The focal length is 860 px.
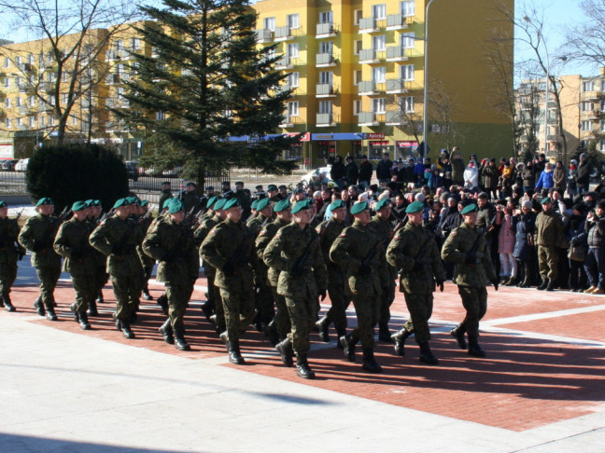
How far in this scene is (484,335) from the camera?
12315 millimetres

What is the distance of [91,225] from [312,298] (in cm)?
487

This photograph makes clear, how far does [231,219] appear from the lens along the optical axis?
10.8 meters

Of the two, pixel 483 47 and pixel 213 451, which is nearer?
pixel 213 451

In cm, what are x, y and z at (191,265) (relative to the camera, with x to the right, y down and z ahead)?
(-144, 51, 1145)

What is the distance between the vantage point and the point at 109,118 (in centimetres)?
7007

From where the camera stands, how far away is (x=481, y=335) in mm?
12326

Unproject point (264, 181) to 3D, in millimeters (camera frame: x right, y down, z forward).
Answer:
(-2177, -2627, 50283)

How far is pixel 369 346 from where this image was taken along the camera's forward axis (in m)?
9.91

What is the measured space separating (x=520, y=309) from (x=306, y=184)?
16288 mm

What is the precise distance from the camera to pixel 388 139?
65.0 meters

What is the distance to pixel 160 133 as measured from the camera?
36.4 metres

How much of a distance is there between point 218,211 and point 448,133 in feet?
138

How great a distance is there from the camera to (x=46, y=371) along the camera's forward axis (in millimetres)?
10027

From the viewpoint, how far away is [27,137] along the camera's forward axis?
72700mm

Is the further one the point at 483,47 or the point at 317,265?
the point at 483,47

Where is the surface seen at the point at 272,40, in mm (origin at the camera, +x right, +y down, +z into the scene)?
(-2424, -14995, 69727)

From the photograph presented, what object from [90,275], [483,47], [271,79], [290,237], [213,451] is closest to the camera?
[213,451]

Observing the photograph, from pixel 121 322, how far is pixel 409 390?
492cm

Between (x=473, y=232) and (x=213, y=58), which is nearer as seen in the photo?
(x=473, y=232)

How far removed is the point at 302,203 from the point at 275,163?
28116 millimetres

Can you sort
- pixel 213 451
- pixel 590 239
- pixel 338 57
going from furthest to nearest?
pixel 338 57 → pixel 590 239 → pixel 213 451

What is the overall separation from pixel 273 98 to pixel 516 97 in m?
17.0
